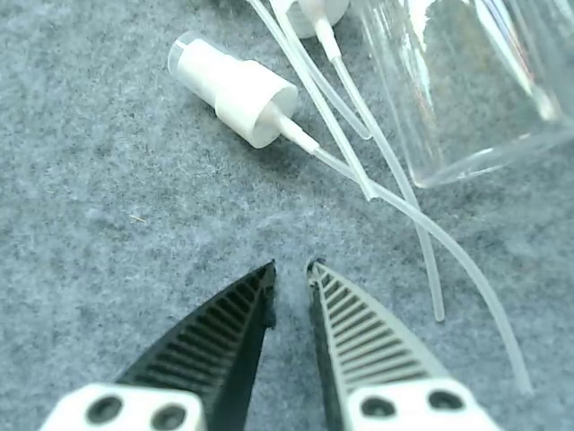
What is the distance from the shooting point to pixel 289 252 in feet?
0.45

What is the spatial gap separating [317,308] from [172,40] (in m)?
0.11

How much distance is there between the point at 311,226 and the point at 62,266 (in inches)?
3.78

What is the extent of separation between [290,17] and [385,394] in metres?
0.11

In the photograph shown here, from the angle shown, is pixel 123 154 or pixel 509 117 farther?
pixel 123 154

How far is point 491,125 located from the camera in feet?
0.42

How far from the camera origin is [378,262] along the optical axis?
13.3 centimetres

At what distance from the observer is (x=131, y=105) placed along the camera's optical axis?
15.3cm

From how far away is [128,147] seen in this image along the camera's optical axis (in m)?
0.15

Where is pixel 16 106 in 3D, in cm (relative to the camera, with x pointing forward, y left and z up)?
(16.2, 10.8, 4.3)

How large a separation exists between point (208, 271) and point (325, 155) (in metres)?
0.06

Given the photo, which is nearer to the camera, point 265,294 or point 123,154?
point 265,294

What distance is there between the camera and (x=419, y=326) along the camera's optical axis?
0.13 metres

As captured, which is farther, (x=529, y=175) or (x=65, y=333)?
(x=65, y=333)

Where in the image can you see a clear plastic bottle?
[475, 90]

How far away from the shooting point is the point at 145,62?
0.15 meters

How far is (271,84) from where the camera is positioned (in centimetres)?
12.1

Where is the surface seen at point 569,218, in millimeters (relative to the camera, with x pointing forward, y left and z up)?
(123, -86, -1)
